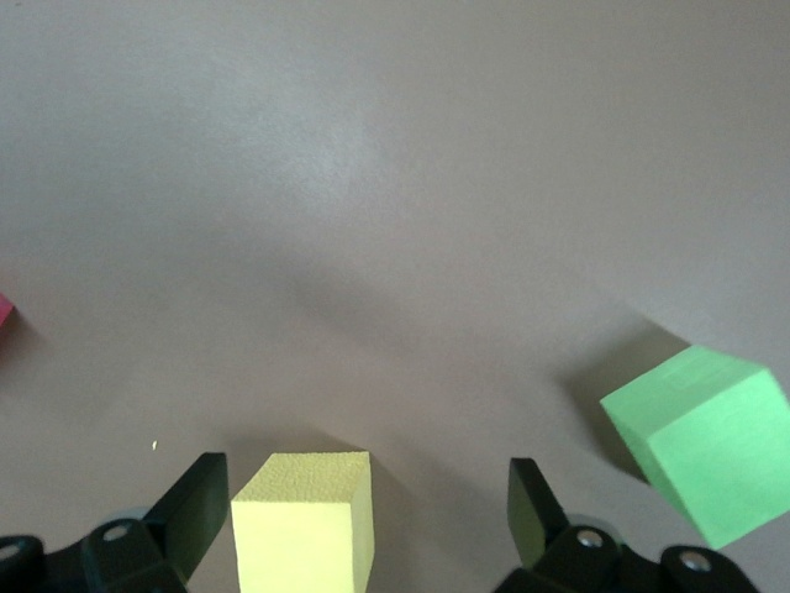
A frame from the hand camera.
The green block seen at (x=700, y=439) is located 15.0 cm from the end effector's fingertips.
The approach depth from the fingertips to the red block seen at (x=6, y=309) is about 13.8 cm.
The camera sees the loose yellow block seen at (x=301, y=519) at a depth of 23.0 cm.
For the TCP to aim directly at the loose yellow block seen at (x=301, y=519), the required in-plane correction is 3.7 cm left and 4.9 cm down.
Centering the tool tip on the red block seen at (x=6, y=309) calls for a sideways translation of 23.6 cm left.
In the eye-in-hand camera, the up/down gap between the gripper's aim and the red block seen at (x=6, y=309) is 4.5 cm up.
